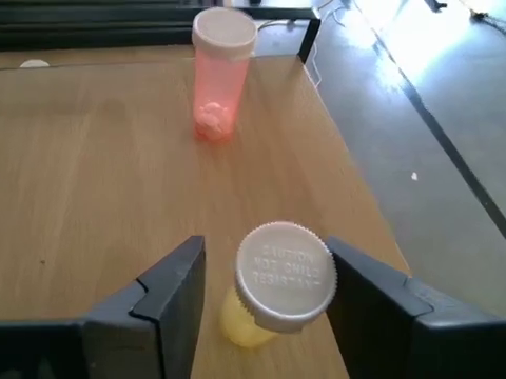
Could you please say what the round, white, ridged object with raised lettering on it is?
A bottle cap
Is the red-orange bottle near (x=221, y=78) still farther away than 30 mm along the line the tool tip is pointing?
Yes
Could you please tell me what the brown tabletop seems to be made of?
It seems to be made of wood or a wood-look material.
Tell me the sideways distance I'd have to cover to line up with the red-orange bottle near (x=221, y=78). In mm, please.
Left: 16 mm
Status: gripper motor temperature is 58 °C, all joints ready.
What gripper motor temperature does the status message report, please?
The reported gripper motor temperature is 58 °C.
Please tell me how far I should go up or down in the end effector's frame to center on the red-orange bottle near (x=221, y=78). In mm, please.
Up: 49 mm
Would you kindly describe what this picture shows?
A dark gripper is positioned around a white-capped yellowish bottle on a brown tabletop, with a translucent reddish-pink bottle standing farther back.
